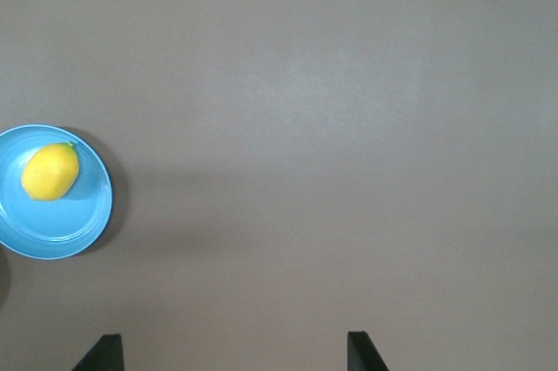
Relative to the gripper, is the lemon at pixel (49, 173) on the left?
yes
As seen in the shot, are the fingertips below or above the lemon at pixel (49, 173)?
below
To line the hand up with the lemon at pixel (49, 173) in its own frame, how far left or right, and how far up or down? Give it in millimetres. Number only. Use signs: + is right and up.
(-270, 54)
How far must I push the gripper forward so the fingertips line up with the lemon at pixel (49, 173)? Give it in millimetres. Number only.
355
